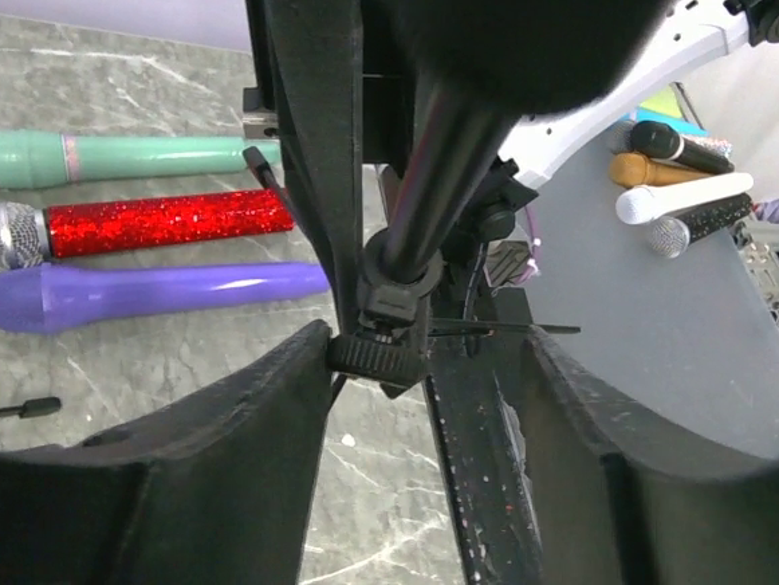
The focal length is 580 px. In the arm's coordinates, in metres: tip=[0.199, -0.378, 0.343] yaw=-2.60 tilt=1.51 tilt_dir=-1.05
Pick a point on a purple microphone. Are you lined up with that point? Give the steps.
Purple microphone: pixel (47, 297)
Spot straight below the gripper: (275, 544)
Offset right in the picture: about -0.180 m
Offset up in the picture: about 0.128 m
Picture right, in the arm's axes = (cos(yaw), sin(yaw)) = (cos(-2.60), sin(-2.60)) = (-0.857, -0.516)
Picture up, in the arm's axes = (-sin(yaw), cos(yaw)) = (0.516, -0.857)
Move = offset right * picture right + offset up * picture up = -0.180 * (-0.857, -0.516) + 0.128 * (0.516, -0.857) = (0.220, -0.017) m
Target = tip + move = (0.199, -0.378) + (0.220, -0.017) = (0.419, -0.395) m
Length of the move = sqrt(0.220^2 + (-0.017)^2) = 0.221 m
Lined up (within 0.02 m)? 0.221 >= 0.02, so no
